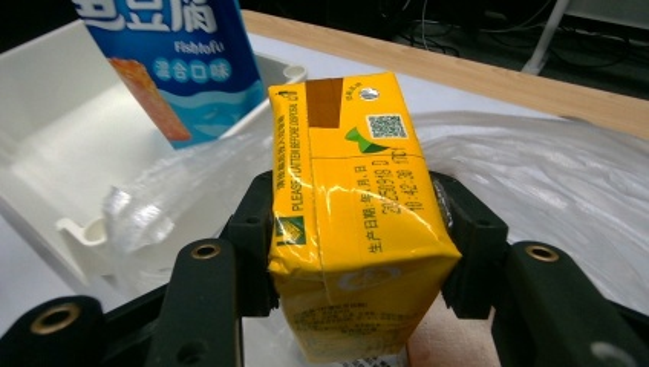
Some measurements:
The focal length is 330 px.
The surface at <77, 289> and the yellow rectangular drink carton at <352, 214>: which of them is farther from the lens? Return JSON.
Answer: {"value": "surface at <77, 289>"}
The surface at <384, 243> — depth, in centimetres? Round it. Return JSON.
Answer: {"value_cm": 6}
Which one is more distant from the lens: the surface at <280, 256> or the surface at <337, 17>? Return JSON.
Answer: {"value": "surface at <337, 17>"}
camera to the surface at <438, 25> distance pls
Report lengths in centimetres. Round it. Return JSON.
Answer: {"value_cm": 179}
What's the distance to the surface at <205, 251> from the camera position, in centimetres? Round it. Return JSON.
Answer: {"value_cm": 7}
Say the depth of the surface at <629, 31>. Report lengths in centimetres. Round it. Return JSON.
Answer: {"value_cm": 148}
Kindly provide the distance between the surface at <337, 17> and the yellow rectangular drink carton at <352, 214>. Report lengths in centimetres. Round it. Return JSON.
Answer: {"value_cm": 160}
